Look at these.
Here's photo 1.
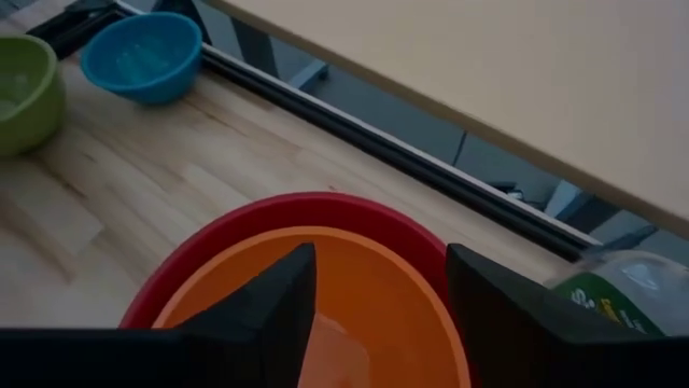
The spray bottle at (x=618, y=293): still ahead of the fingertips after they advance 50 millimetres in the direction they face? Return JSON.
{"result": true}
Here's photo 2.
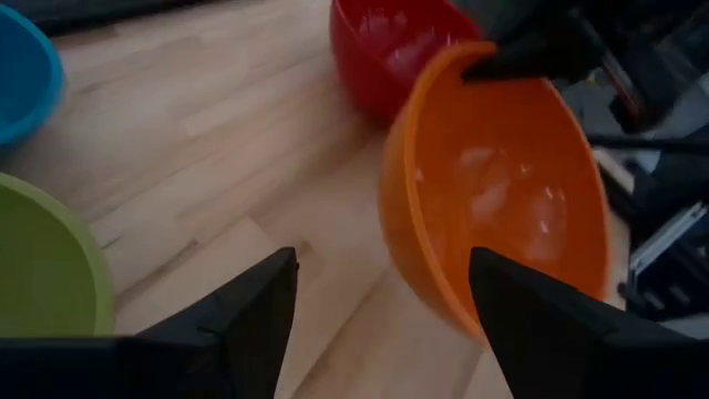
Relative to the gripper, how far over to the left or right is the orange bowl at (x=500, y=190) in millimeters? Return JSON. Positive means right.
{"right_mm": 111}
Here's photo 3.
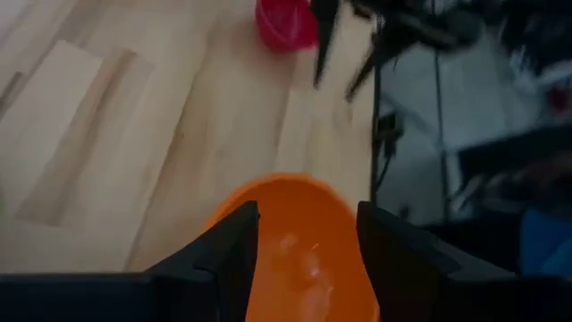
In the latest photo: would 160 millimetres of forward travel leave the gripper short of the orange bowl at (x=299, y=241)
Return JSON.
{"result": true}
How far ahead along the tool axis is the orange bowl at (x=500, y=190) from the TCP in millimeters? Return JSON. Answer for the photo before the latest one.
{"result_mm": 194}
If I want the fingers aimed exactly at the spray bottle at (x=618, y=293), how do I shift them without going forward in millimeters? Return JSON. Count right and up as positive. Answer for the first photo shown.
{"right_mm": 165, "up_mm": -83}
